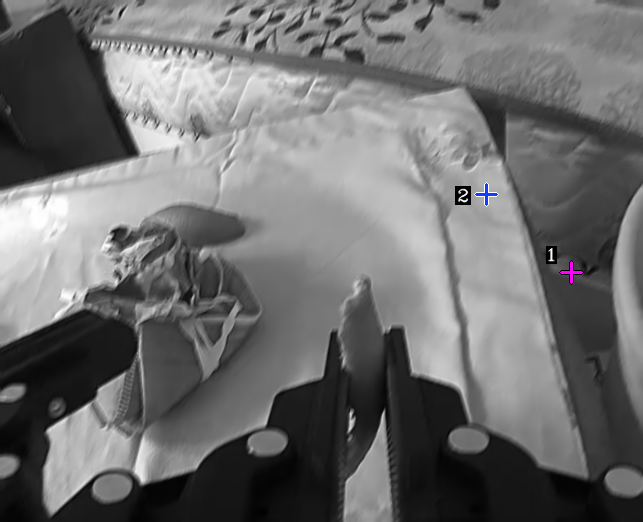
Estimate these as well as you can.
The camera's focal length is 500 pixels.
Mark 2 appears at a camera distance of twenty-six centimetres.
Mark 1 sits forty-six centimetres from the camera.
